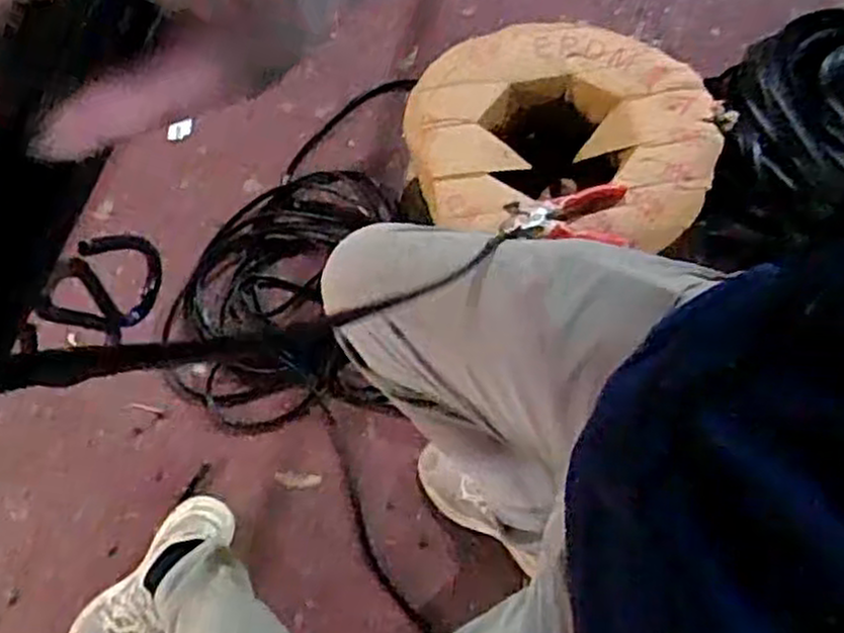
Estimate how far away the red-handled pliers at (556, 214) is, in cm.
108.3
